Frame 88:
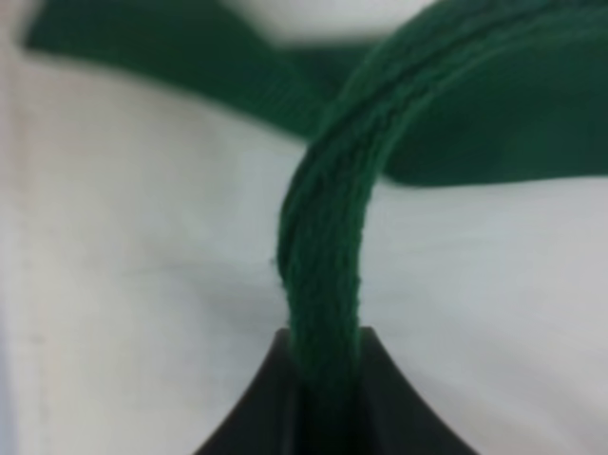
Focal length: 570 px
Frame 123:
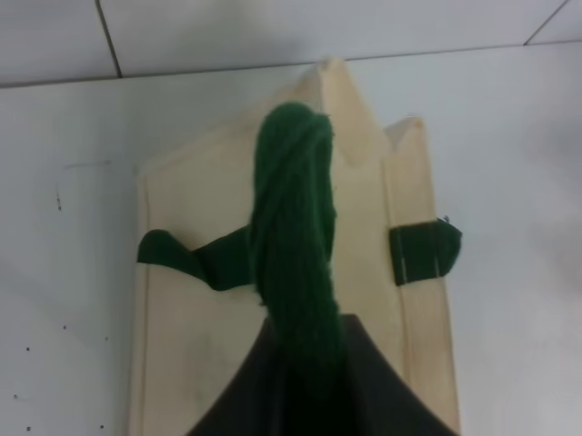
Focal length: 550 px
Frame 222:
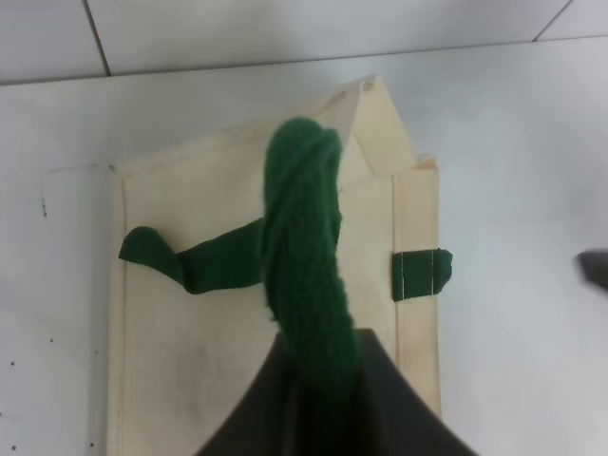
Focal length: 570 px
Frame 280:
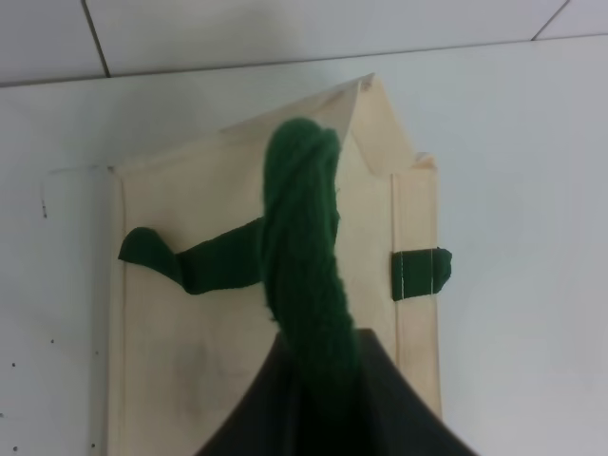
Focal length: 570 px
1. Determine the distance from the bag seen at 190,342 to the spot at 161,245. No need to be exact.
Somewhere around 8 centimeters.
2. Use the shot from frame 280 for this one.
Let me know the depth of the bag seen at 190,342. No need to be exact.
45 centimeters, roughly.
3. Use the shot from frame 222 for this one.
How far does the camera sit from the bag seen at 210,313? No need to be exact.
45 centimeters, roughly.
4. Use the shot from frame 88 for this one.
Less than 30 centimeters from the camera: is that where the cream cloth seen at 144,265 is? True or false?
true
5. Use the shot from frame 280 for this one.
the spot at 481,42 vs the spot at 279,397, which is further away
The spot at 481,42 is the more distant one.
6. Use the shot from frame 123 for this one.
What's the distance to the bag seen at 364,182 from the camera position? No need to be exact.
49 centimeters or so.
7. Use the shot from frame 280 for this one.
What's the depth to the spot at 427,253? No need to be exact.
Around 49 centimeters.
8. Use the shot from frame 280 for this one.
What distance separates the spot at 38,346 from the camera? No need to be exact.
44 centimeters.
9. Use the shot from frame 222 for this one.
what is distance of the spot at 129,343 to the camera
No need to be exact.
45 centimeters.
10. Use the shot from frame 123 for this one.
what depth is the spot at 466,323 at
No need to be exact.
Estimated at 49 centimeters.
